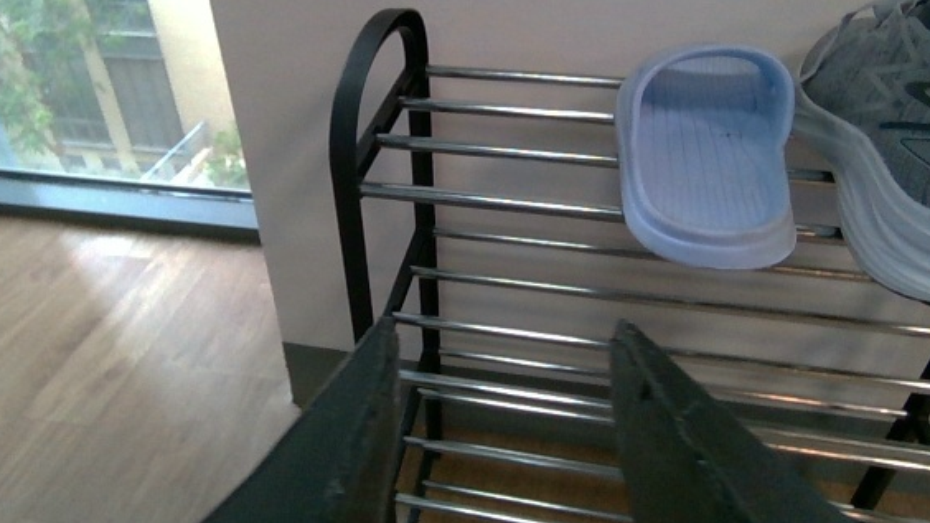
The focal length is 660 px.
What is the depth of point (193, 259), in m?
1.144
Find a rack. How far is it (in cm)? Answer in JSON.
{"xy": [505, 282], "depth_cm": 56.9}
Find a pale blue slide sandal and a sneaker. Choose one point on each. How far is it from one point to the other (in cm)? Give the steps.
Pale blue slide sandal: pixel (706, 109), depth: about 42.0 cm
Sneaker: pixel (889, 83), depth: about 32.0 cm
Offset across the image: about 5.3 cm
Depth offset = 42.0 - 32.0 = 10.0 cm
Total distance = sqrt(offset across the image^2 + depth offset^2) = sqrt(5.3^2 + 10.0^2) = 11.3 cm
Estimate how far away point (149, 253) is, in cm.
116.7
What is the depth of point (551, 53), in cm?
52.5
